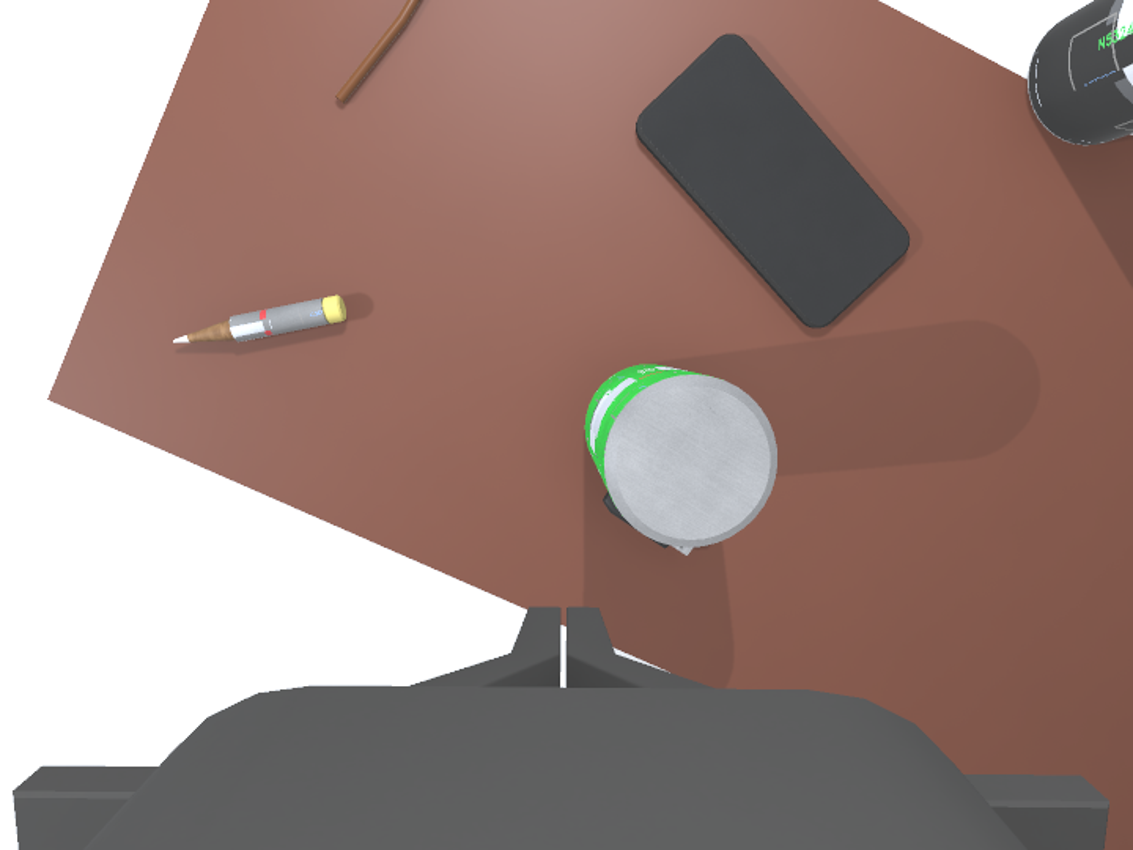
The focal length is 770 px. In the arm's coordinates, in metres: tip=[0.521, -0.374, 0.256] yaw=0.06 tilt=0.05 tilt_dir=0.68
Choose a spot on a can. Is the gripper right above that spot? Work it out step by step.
Can: at (682, 454)
Spot straight below the gripper: (545, 447)
Offset right in the image ≈ 0.049 m
Offset up in the image ≈ 0.015 m
Image right, in the arm's axes = (cos(yaw), sin(yaw)) = (cos(0.06), sin(0.06)) = (0.998, 0.060)
Image up, in the arm's axes = (-sin(yaw), cos(yaw)) = (-0.060, 0.998)
Move = offset right * image right + offset up * image up = 0.049 * (0.998, 0.060) + 0.015 * (-0.060, 0.998) = (0.048, 0.018) m
Goal = tip + move = (0.521, -0.374) + (0.048, 0.018) = (0.569, -0.356) m
Distance to move = sqrt(0.048^2 + 0.018^2) = 0.051 m
Lined up (within 0.02 m)? 0.051 >= 0.02, so no
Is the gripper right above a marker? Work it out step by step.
Marker: at (273, 321)
Spot straight below the gripper: (545, 447)
Offset right in the image ≈ -0.135 m
Offset up in the image ≈ 0.064 m
Image right, in the arm's axes = (cos(yaw), sin(yaw)) = (cos(0.06), sin(0.06)) = (0.998, 0.060)
Image up, in the arm's axes = (-sin(yaw), cos(yaw)) = (-0.060, 0.998)
Move = offset right * image right + offset up * image up = -0.135 * (0.998, 0.060) + 0.064 * (-0.060, 0.998) = (-0.139, 0.056) m
Goal = tip + move = (0.521, -0.374) + (-0.139, 0.056) = (0.382, -0.318) m
Distance to move = sqrt((-0.139)^2 + 0.056^2) = 0.150 m
Lined up (within 0.02 m)? 0.150 >= 0.02, so no
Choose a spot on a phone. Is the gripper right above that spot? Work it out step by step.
Phone: at (771, 181)
Spot straight below the gripper: (545, 447)
Offset right in the image ≈ 0.112 m
Offset up in the image ≈ 0.137 m
Image right, in the arm's axes = (cos(yaw), sin(yaw)) = (cos(0.06), sin(0.06)) = (0.998, 0.060)
Image up, in the arm's axes = (-sin(yaw), cos(yaw)) = (-0.060, 0.998)
Move = offset right * image right + offset up * image up = 0.112 * (0.998, 0.060) + 0.137 * (-0.060, 0.998) = (0.104, 0.143) m
Goal = tip + move = (0.521, -0.374) + (0.104, 0.143) = (0.625, -0.231) m
Distance to move = sqrt(0.104^2 + 0.143^2) = 0.177 m
Lined up (within 0.02 m)? 0.177 >= 0.02, so no
